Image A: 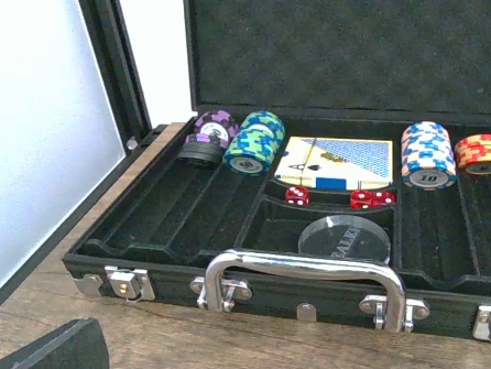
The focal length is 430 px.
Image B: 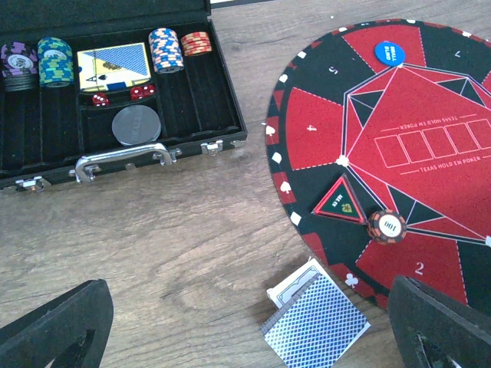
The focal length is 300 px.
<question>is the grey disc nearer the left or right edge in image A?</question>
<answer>right</answer>
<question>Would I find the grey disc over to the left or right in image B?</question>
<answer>left</answer>
